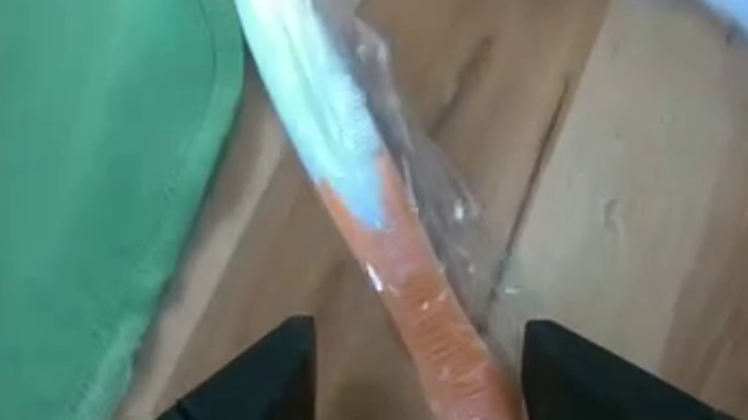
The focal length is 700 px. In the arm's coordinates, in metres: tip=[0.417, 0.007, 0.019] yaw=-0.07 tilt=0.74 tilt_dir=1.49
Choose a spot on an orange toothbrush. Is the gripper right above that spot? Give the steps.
Orange toothbrush: pixel (393, 256)
Going straight down, the gripper lands at: (415, 373)
Error right in the picture ≈ -0.003 m
Error up in the picture ≈ 0.019 m
Picture right, in the arm's axes = (cos(yaw), sin(yaw)) = (cos(-0.07), sin(-0.07)) = (0.998, -0.070)
Picture up, in the arm's axes = (-sin(yaw), cos(yaw)) = (0.070, 0.998)
Move = error right × picture right + error up × picture up = -0.003 × (0.998, -0.070) + 0.019 × (0.070, 0.998) = (-0.002, 0.019) m
Target = tip + move = (0.417, 0.007) + (-0.002, 0.019) = (0.415, 0.026) m
Distance to move = √((-0.002)² + 0.019²) = 0.019 m
Lined up (within 0.02 m)? 0.019 < 0.02, so yes
